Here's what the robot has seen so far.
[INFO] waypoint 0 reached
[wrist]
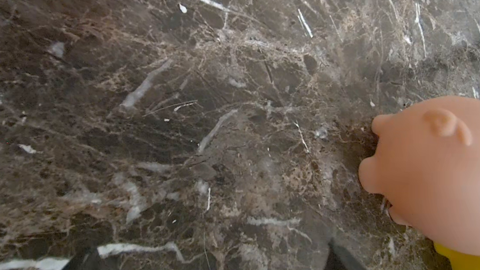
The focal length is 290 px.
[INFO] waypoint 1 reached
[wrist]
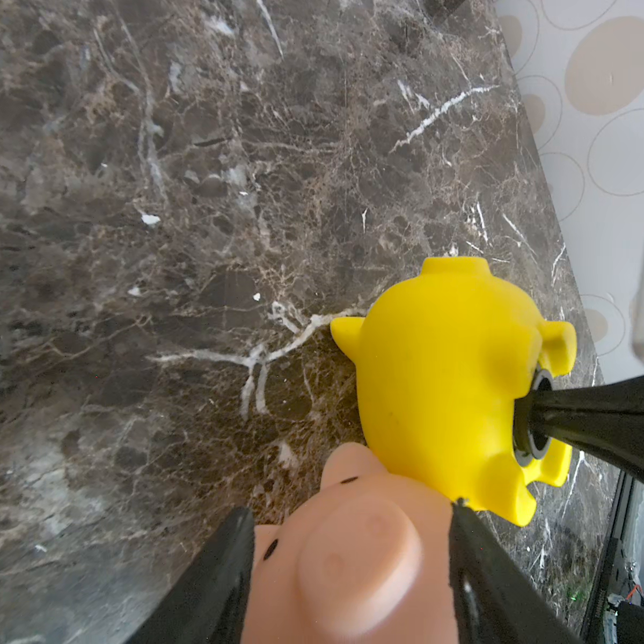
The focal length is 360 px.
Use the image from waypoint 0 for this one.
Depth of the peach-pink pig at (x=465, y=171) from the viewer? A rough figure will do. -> Seen from the camera, the peach-pink pig at (x=465, y=171) lies at a depth of 8 inches.
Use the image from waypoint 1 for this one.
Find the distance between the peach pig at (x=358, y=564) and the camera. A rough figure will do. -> The distance between the lens and the peach pig at (x=358, y=564) is 4 inches.
